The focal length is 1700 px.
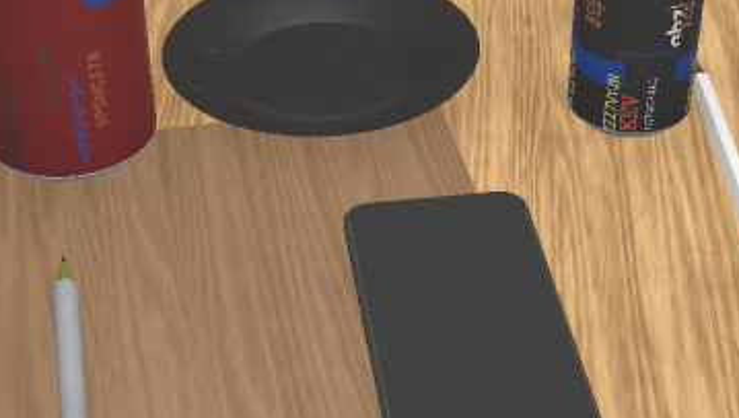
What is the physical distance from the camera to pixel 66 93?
26.79 inches

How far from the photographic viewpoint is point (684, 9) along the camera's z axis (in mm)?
694

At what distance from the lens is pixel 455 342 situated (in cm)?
61.3

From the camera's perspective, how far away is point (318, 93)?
0.754 metres

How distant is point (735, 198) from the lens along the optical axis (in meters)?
0.685

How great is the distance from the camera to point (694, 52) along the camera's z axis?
0.717 metres
